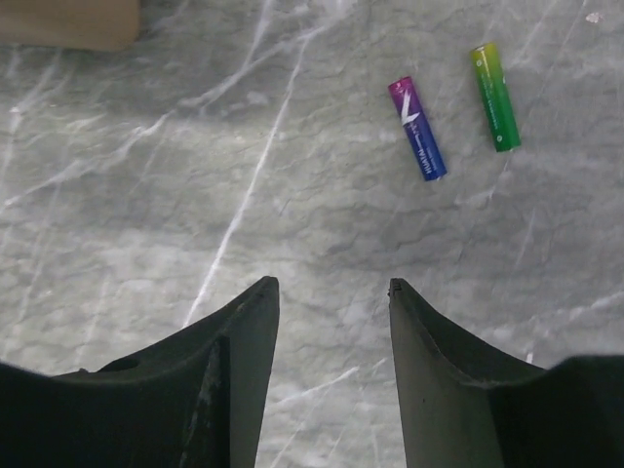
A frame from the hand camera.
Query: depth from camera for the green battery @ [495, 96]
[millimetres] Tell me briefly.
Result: The green battery @ [495, 96] sits 163 millimetres from the camera.
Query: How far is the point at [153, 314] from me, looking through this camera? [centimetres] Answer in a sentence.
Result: From the viewpoint of this photo, the point at [153, 314] is 21.3 centimetres away.
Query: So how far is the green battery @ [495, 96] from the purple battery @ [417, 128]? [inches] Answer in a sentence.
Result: The vector from the green battery @ [495, 96] to the purple battery @ [417, 128] has a length of 1.3 inches.
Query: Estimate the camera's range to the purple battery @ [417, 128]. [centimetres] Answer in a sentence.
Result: Relative to the camera, the purple battery @ [417, 128] sits at a depth of 17.1 centimetres.
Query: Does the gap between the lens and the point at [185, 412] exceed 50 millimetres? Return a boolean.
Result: True
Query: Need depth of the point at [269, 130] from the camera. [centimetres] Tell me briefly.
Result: The point at [269, 130] sits 18.6 centimetres from the camera.
